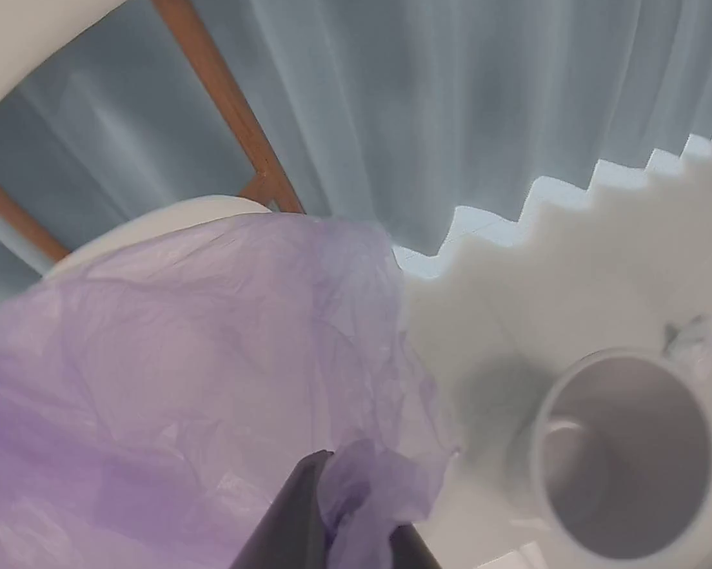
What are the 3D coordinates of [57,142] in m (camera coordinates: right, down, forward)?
(-0.380, -0.185, 0.312)

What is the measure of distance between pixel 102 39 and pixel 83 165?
0.581 ft

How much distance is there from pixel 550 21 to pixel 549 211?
1.562 feet

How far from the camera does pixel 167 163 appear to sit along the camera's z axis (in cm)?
42.4

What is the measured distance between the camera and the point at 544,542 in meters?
0.431

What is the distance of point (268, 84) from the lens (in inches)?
14.18

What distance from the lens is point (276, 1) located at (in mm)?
286

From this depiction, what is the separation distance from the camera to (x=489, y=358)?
1.923 ft

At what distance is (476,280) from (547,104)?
1.210 ft

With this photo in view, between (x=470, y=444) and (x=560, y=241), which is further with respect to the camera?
(x=560, y=241)

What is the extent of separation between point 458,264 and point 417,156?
28.3 centimetres

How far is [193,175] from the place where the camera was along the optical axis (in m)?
0.454

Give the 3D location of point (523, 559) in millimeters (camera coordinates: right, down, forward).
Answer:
(285, 450, 425)

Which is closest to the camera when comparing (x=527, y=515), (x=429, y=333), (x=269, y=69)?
(x=269, y=69)

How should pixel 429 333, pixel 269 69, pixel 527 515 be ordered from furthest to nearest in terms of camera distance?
pixel 429 333
pixel 527 515
pixel 269 69

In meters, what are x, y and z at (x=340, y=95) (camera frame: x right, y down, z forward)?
(-0.017, -0.237, 0.387)

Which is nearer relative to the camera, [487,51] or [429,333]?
[487,51]

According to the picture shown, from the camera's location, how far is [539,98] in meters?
0.494

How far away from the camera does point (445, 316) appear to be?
0.655 m

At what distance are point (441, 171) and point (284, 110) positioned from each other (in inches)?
11.18

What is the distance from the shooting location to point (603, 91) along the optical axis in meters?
0.519

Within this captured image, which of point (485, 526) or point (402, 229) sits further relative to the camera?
point (402, 229)

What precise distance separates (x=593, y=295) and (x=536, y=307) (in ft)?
0.426
